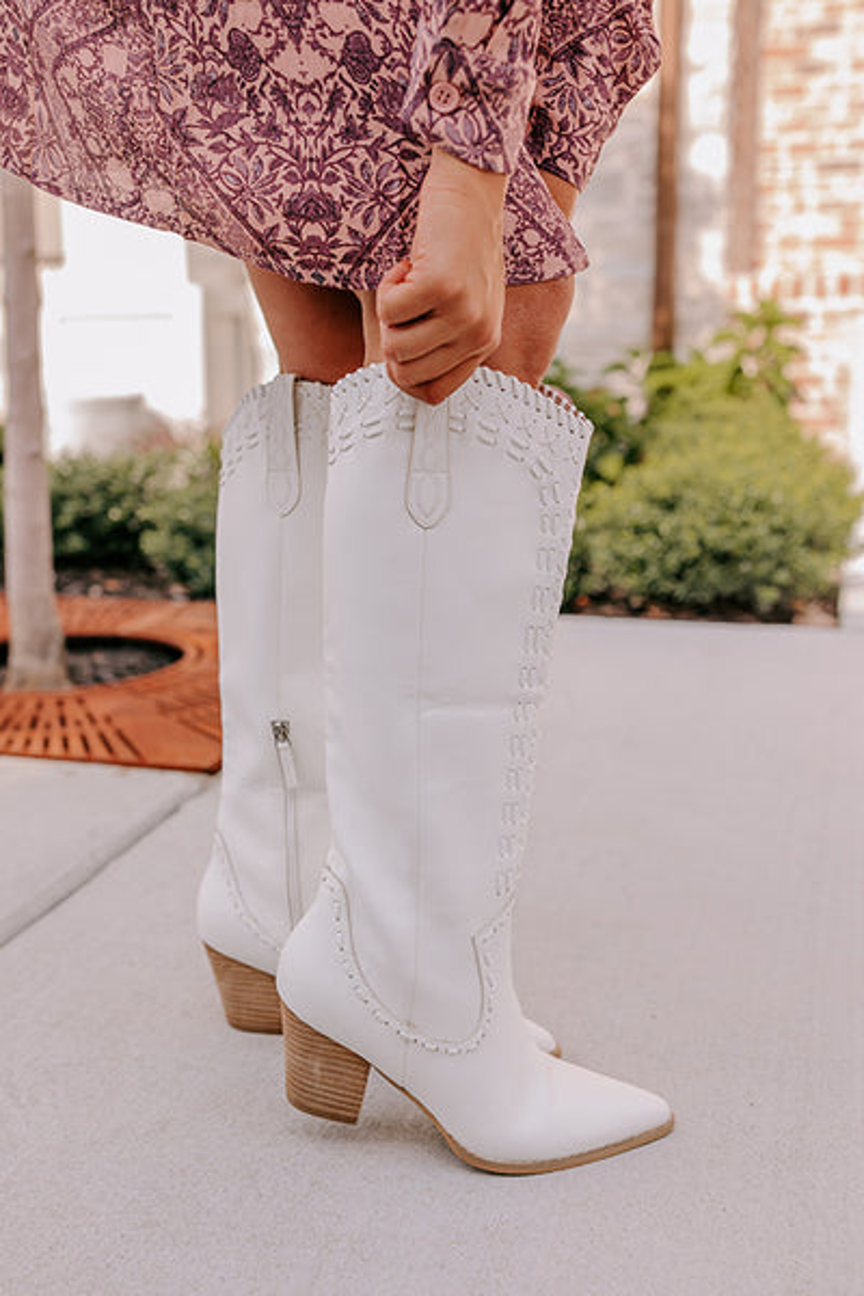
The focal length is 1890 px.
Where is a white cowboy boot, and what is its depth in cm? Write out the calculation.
Location: (441, 774)
Opposite edges: (441, 405), (461, 1156)
Span in pixels = sqrt((461 - 441)^2 + (1156 - 405)^2) = 751 px
Physical span: about 39.9 cm
Depth = focal length * physical span / span in pixels = 1890 * 39.9 / 751 = 100.4 cm
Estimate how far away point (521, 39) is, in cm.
86.9
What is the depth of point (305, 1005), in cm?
104.1
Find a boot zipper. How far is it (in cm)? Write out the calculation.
Location: (290, 817)
Opposite edges: (281, 720), (294, 925)
Span in pixels = sqrt((294 - 281)^2 + (925 - 720)^2) = 205 px
Physical span: about 12.1 cm
Depth = focal length * physical span / span in pixels = 1890 * 12.1 / 205 = 111.6 cm
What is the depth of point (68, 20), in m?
0.983
